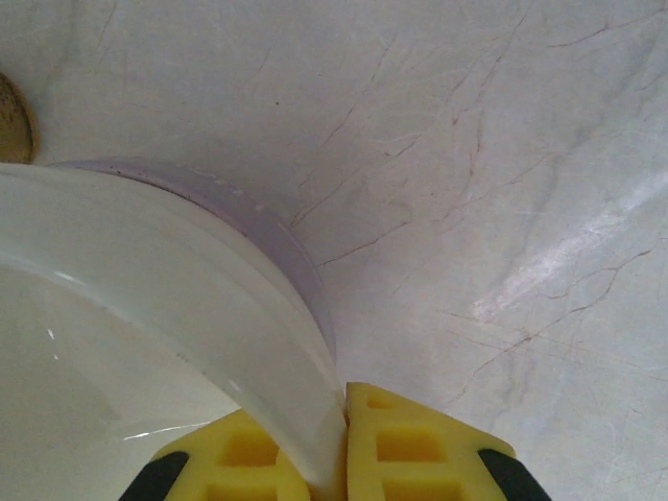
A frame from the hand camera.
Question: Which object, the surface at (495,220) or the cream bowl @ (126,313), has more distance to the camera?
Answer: surface at (495,220)

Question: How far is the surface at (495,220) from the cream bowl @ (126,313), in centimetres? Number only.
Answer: 12.9

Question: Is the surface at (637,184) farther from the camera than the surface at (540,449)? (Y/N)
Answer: N

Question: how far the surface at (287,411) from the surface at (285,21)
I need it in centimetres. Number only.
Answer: 12.6

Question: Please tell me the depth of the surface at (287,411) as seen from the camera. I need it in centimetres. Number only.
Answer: 6.0

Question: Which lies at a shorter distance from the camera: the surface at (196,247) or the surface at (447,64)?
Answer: surface at (196,247)

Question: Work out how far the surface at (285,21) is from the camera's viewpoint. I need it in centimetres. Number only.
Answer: 13.6

